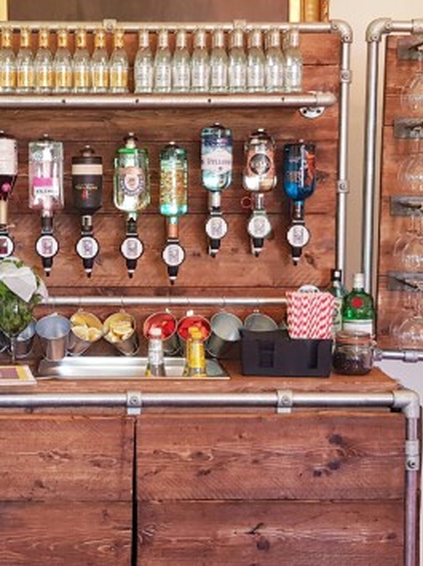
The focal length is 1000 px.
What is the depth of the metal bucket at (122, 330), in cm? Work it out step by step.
Endpoints: (122, 309), (122, 354)
Real span ~ 14.0 cm
Apparent span = 354 - 309 = 45 px
Depth = focal length * real span / apparent span = 1000 * 14.0 / 45 = 311.1 cm
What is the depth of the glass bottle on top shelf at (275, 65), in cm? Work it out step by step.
Endpoints: (274, 29), (274, 92)
Real span ~ 18.2 cm
Apparent span = 92 - 29 = 63 px
Depth = focal length * real span / apparent span = 1000 * 18.2 / 63 = 288.9 cm
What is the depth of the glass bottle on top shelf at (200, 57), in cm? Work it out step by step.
Endpoints: (200, 29), (199, 93)
Real span ~ 18.3 cm
Apparent span = sqrt((200 - 199)**2 + (93 - 29)**2) = 64 px
Depth = focal length * real span / apparent span = 1000 * 18.3 / 64 = 285.9 cm
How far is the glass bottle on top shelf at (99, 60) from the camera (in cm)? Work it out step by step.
Endpoints: (99, 29), (100, 93)
Real span ~ 18.5 cm
Apparent span = sqrt((100 - 99)**2 + (93 - 29)**2) = 64 px
Depth = focal length * real span / apparent span = 1000 * 18.5 / 64 = 289.1 cm
